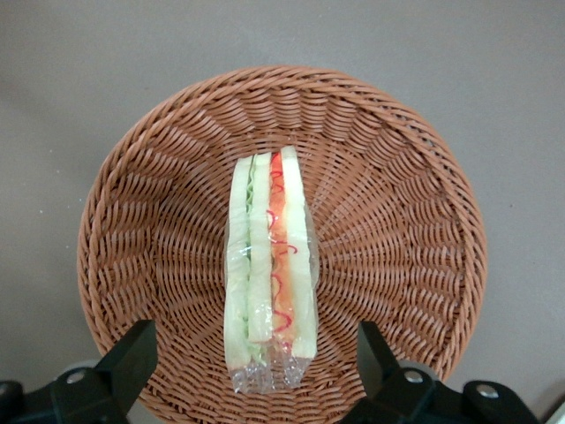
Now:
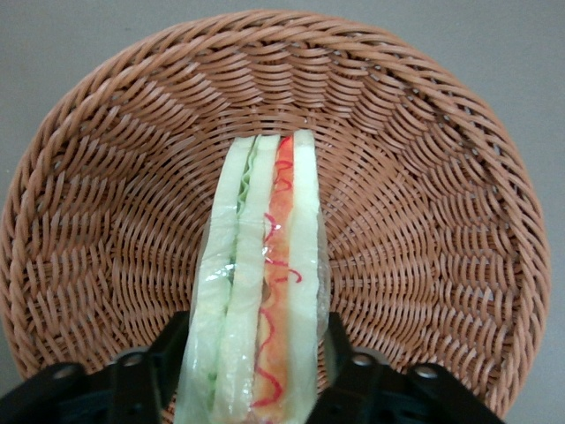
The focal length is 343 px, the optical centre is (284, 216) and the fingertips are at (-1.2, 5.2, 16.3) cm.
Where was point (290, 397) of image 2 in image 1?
[297, 324]
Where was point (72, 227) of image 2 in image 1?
[125, 241]
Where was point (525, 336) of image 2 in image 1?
[474, 278]
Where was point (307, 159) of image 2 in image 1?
[293, 167]
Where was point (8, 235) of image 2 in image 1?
[83, 251]
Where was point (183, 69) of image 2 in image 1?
[195, 115]
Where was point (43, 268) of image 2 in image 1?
[109, 274]
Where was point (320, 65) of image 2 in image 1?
[292, 99]
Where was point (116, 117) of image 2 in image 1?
[151, 156]
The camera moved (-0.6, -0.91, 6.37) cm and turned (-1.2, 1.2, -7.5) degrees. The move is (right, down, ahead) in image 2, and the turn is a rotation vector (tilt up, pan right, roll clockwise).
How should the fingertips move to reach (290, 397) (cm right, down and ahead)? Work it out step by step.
Match in image 1: (297, 324)
Lens distortion: small
With the camera's turn undone = (297, 324) rotated by (1.2, -1.2, 7.5) degrees = (276, 316)
Parallax in y = 316 - 397 = -81 px
Pixels from centre = 316 - 216 = 100 px
Depth = (focal length * move down - pixels from centre * move ahead) / parallax = (343 * (-0.91) - 100 * 6.37) / (-81) = (-312.13 - 637) / (-81) = -949.13 / (-81) = 11.7 cm
Right of the camera = (x - centre x) * depth / focal length = (290 - 284) * 11.7 / 343 = 0.2 cm
Down from the camera = (y - centre y) * depth / focal length = (397 - 216) * 11.7 / 343 = 6.2 cm
From the fingertips = (right, down, depth) - fingertips = (0.2, 6.2, 11.7) - (-1.2, 5.2, 16.3) = (1.4, 1.0, -4.6) cm
If I closed now, would that point be between the fingertips? maybe
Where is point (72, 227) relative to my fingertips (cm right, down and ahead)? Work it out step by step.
Match in image 1: (125, 241)
Lens distortion: small
With the camera's turn undone = (125, 241) rotated by (1.2, -1.2, 7.5) degrees = (115, 212)
Parallax in x = 115 - 72 = 43 px
Pixels from centre = 115 - 284 = -169 px
Depth = (focal length * move right - pixels from centre * move ahead) / parallax = (343 * (-0.6) - (-169) * 6.37) / 43 = (-205.8 - (-1076.53)) / 43 = 870.73 / 43 = 20.2 cm
Right of the camera: about -12.6 cm
Down from the camera: about 0.6 cm
From the fingertips = (right, down, depth) - fingertips = (-12.6, 0.6, 20.2) - (-1.2, 5.2, 16.3) = (-11.4, -4.6, 3.9) cm
If I closed now, would that point be between the fingertips? no
